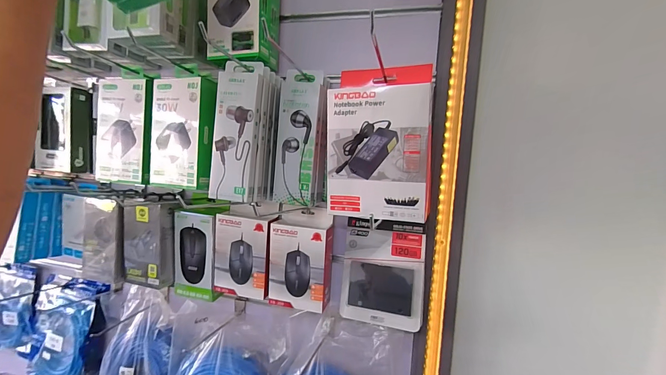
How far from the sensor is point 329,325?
0.536 metres

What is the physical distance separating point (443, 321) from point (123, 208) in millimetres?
578

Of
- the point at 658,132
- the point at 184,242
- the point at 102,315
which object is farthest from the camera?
the point at 102,315

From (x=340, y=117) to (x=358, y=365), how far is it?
1.367ft

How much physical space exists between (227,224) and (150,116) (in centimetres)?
20.8

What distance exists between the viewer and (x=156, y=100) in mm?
474

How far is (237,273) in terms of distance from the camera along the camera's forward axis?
0.530m

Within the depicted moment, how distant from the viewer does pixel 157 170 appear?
0.484 meters

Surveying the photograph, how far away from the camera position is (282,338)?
1.778ft

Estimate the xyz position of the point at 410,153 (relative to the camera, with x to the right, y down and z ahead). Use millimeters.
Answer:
(98, -44, 389)

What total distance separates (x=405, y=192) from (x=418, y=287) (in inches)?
6.45

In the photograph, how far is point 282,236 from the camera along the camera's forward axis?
0.503 m

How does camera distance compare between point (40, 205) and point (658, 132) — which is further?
point (40, 205)

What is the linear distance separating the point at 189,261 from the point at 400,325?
37.8cm

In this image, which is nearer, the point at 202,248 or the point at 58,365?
the point at 202,248

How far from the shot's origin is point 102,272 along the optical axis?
1.822 feet

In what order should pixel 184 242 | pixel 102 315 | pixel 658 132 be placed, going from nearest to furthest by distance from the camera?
pixel 658 132, pixel 184 242, pixel 102 315

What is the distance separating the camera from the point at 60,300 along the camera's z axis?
668 mm

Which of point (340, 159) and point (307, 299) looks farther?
point (307, 299)

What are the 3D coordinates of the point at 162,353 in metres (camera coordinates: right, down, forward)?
(-0.319, 0.309, 0.572)

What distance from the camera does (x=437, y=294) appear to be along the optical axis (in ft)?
1.676

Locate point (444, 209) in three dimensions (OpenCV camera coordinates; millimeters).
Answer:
(180, 35, 496)

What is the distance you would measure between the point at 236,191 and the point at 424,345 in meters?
0.386
